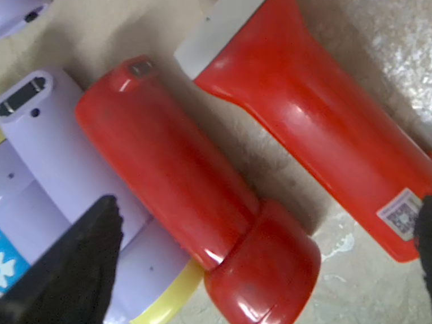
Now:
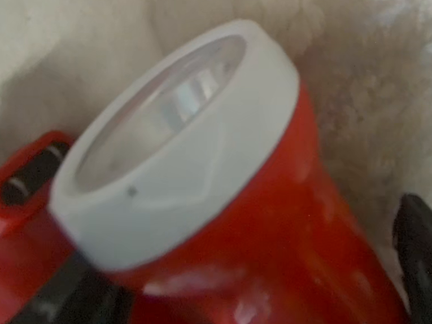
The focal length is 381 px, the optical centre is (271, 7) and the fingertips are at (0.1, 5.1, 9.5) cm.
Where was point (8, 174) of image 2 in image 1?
[130, 63]
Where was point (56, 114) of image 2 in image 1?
[142, 52]
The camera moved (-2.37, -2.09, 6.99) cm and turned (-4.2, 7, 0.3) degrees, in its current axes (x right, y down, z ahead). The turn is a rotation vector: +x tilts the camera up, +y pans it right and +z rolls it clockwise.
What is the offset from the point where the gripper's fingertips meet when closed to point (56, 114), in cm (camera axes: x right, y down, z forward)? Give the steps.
In image 1: (142, 52)
Lens distortion: small
Without the rotation = (142, 52) rotated by (4.2, -7, -0.3) degrees = (89, 26)
Parallax in y = 26 - 114 = -88 px
Pixels from centre = 26 - 7 = 19 px
Depth = (focal length * move down - pixels from centre * move ahead) / parallax = (381 * (-2.09) - 19 * 6.99) / (-88) = (-796.29 - 132.81) / (-88) = -929.1 / (-88) = 10.6 cm
Right of the camera ≈ -6.0 cm
Down from the camera ≈ 2.8 cm
Offset = (right, down, depth) - fingertips = (-6.0, 2.8, 10.6) - (0.1, 5.1, 9.5) = (-6.1, -2.3, 1.1) cm
Between the fingers? no
